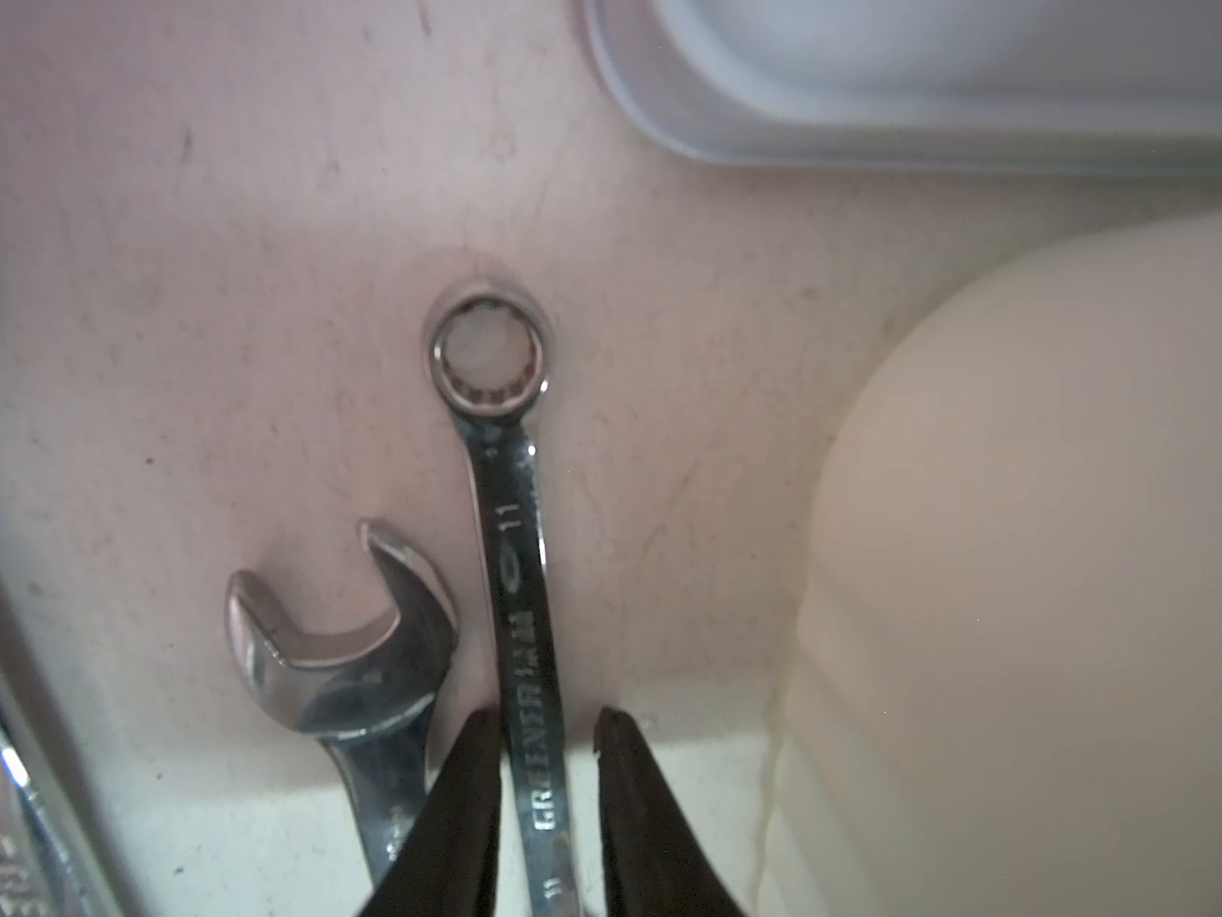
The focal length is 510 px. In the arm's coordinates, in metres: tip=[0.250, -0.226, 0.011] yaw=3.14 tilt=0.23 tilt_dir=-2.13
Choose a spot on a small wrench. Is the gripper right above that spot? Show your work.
Small wrench: pixel (521, 586)
Spot straight below the gripper: (546, 741)
Error right in the image ≈ -0.004 m
Error up in the image ≈ 0.032 m
Image right, in the arm's axes = (cos(yaw), sin(yaw)) = (cos(3.14), sin(3.14)) = (-1.000, 0.002)
Image up, in the arm's axes = (-sin(yaw), cos(yaw)) = (-0.002, -1.000)
Move = error right * image right + error up * image up = -0.004 * (-1.000, 0.002) + 0.032 * (-0.002, -1.000) = (0.004, -0.032) m
New position = tip + move = (0.250, -0.226) + (0.004, -0.032) = (0.254, -0.258) m
Distance to move = sqrt(0.004^2 + (-0.032)^2) = 0.032 m
Lined up (within 0.02 m)? 0.032 >= 0.02, so no
